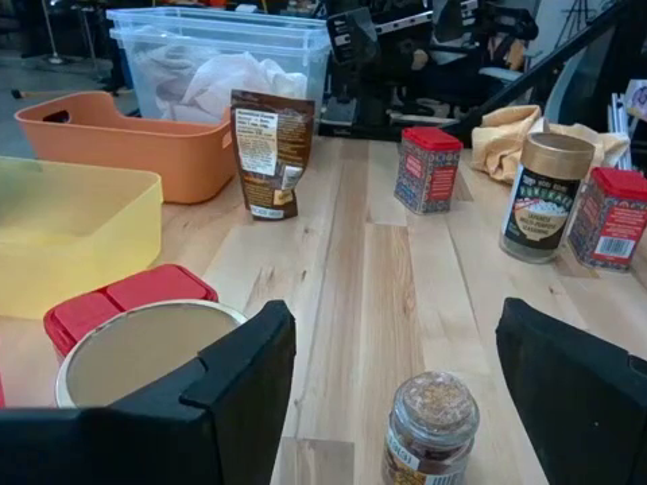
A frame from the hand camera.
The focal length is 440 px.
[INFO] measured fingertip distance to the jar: 10.5 centimeters.
